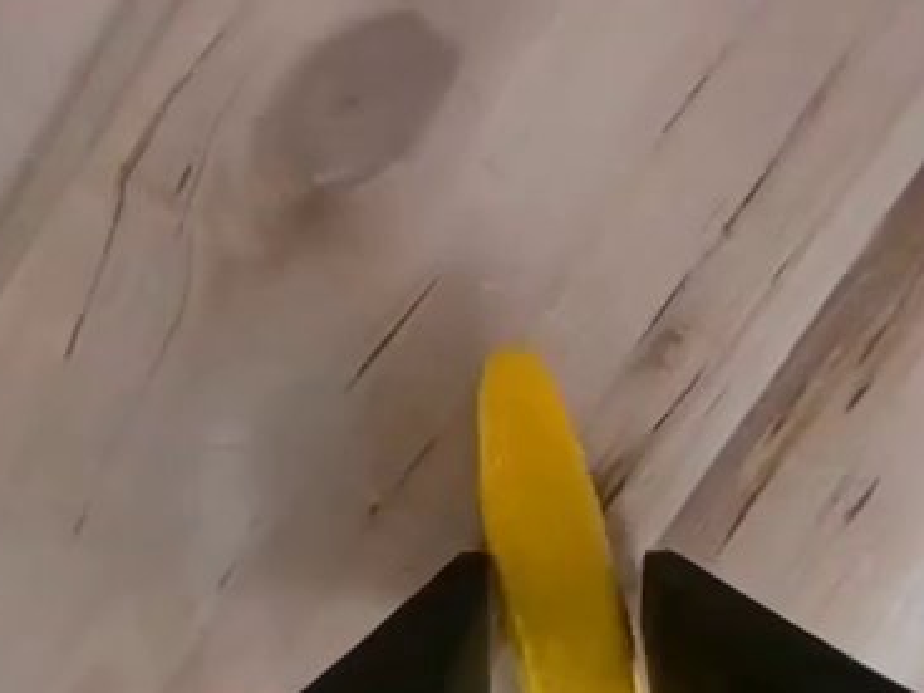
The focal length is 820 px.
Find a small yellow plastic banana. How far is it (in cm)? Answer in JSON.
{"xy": [538, 493], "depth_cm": 10.1}
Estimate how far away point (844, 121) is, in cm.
10.9
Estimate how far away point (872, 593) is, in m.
0.118
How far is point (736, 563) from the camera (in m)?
0.115
